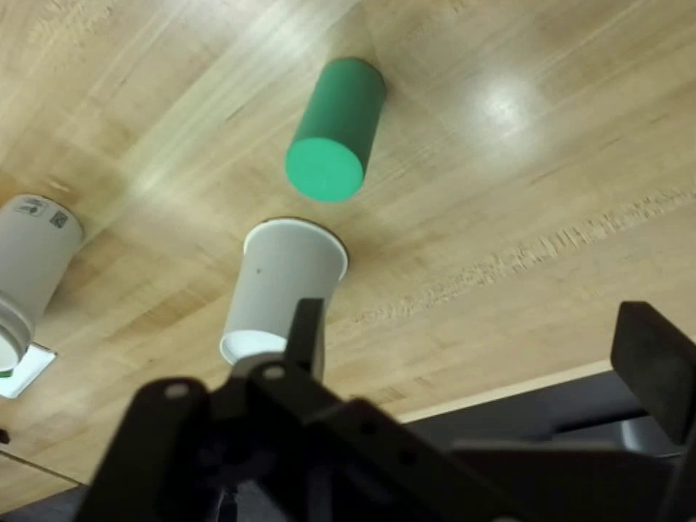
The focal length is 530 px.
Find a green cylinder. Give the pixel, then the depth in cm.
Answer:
[336,130], 23.3 cm

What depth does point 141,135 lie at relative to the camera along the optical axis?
0.35m

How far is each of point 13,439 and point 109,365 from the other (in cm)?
36.6

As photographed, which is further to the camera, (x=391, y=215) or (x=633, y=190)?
(x=391, y=215)

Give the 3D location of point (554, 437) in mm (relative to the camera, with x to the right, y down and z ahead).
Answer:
(924, 788, 2329)

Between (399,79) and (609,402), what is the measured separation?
7.181 feet

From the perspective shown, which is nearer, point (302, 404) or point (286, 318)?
point (302, 404)

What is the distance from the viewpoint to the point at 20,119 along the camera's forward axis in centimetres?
36.1

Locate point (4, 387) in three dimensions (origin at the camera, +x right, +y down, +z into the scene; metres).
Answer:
(-0.422, 0.156, 0.676)

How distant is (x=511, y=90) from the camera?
0.928ft

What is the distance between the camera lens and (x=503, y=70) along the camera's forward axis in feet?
0.91

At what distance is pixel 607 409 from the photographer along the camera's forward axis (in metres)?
2.14

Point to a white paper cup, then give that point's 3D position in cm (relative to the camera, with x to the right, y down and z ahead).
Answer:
(286, 269), at (-4.1, 0.6, 35.4)

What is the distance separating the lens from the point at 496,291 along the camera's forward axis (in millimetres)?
395

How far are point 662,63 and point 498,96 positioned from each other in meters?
0.08

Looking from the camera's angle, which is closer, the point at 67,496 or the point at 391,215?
the point at 391,215

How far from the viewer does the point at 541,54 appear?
0.876 ft

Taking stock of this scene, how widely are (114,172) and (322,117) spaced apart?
0.21m

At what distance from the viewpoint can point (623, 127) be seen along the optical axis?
28.5 cm
